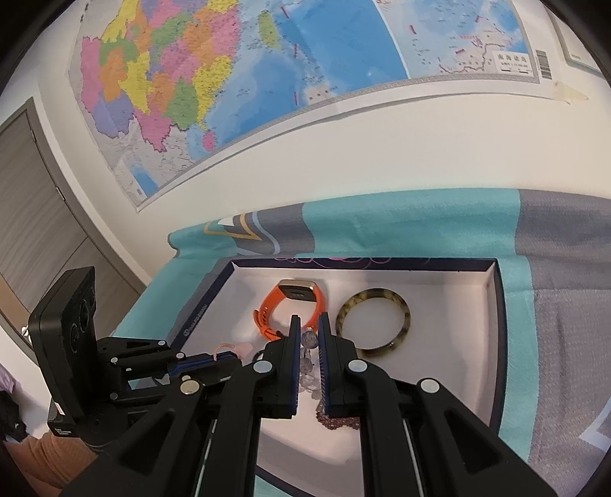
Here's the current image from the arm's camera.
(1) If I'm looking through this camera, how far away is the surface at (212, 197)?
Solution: 38.5 cm.
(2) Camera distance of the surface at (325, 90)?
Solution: 18.6 cm.
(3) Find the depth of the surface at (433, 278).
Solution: 17.5 cm.
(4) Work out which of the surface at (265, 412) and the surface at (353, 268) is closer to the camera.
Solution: The surface at (265, 412).
